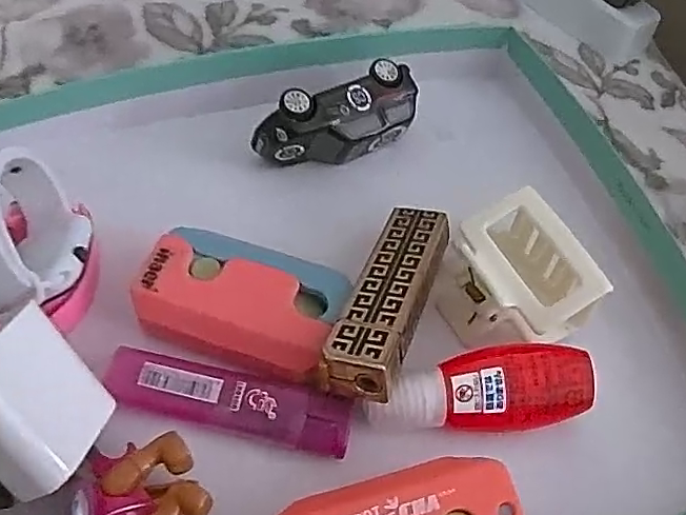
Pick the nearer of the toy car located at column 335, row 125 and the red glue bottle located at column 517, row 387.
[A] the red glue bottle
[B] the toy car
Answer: A
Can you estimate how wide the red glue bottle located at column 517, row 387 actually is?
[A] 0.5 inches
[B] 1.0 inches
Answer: B
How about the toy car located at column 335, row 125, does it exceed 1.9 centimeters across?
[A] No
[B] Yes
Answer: B
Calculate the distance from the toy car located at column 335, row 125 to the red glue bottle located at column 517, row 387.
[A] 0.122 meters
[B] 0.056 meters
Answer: A
